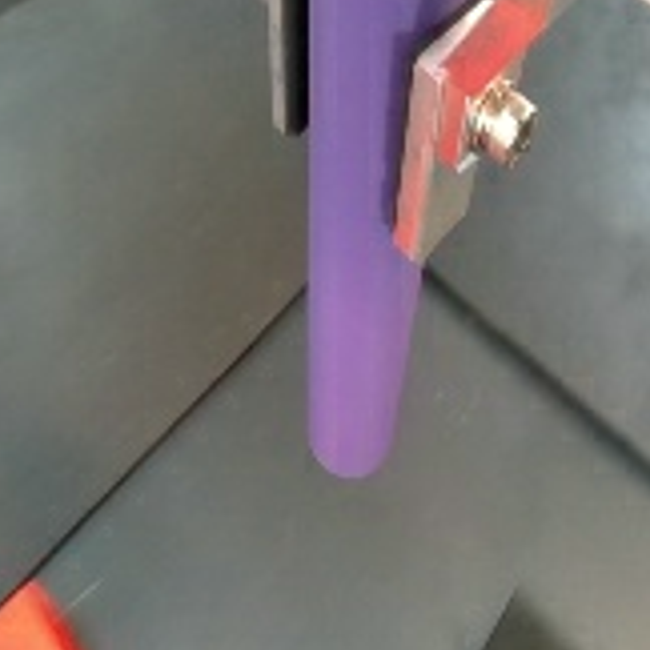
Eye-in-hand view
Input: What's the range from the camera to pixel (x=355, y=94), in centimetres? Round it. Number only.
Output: 13
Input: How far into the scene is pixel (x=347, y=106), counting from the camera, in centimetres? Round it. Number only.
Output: 14
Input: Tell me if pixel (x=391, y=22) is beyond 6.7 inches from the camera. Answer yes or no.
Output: No
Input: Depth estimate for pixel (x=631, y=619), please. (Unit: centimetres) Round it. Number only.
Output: 36
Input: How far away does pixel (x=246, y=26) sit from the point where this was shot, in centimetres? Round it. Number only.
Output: 42
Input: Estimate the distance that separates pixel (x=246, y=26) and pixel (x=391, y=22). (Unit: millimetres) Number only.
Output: 327
